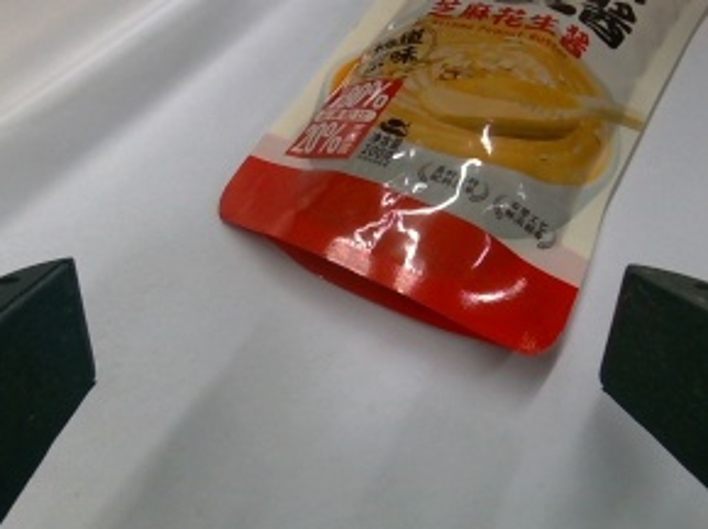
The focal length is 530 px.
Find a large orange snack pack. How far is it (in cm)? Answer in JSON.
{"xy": [430, 174], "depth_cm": 12.3}
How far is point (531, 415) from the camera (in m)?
0.115
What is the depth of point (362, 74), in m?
0.150
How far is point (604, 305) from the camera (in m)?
0.125
